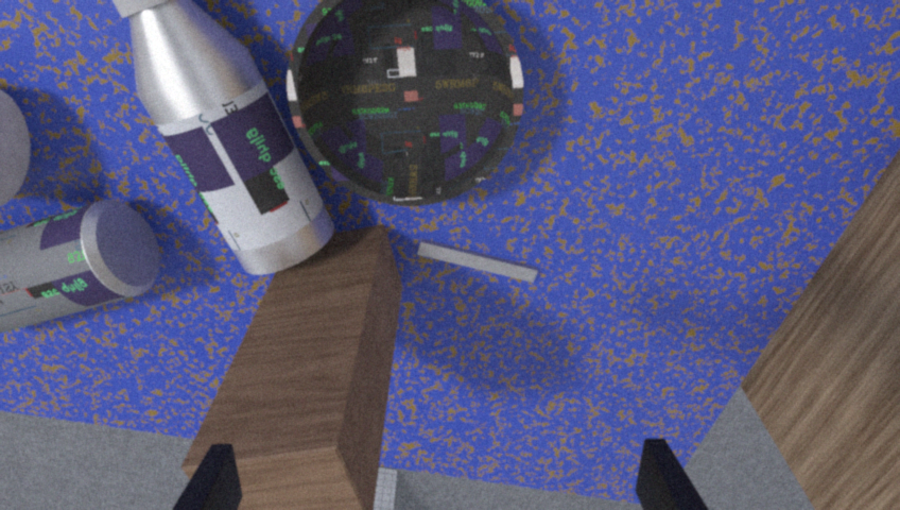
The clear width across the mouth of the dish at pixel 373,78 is 9.5 centimetres.
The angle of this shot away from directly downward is 32°.
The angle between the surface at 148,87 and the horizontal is 35°.
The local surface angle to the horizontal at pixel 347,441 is 90°.
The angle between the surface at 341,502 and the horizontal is 0°.
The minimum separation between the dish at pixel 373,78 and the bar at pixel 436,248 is 4.5 centimetres.
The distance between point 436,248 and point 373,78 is 10.2 centimetres.
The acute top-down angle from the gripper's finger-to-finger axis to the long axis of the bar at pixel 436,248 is 16°.
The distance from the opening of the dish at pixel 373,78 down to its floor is 3.1 centimetres.
